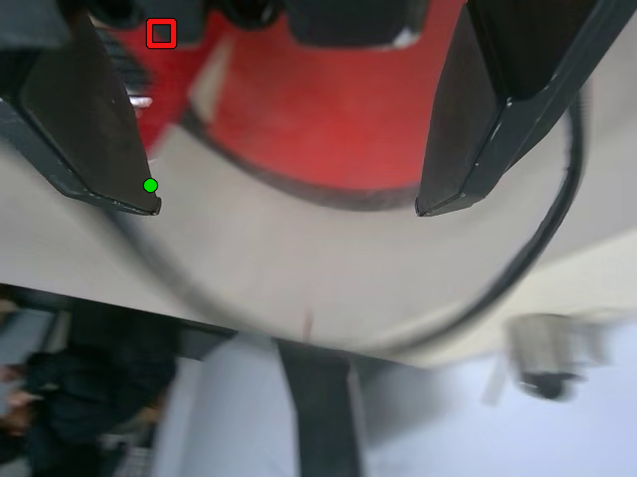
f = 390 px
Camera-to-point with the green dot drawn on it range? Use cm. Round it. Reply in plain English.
Its depth is about 10 centimeters.

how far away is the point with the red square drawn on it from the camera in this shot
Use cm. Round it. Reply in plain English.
The depth is 5 centimeters.

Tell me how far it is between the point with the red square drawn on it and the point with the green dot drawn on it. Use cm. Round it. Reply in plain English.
approx 6 centimeters

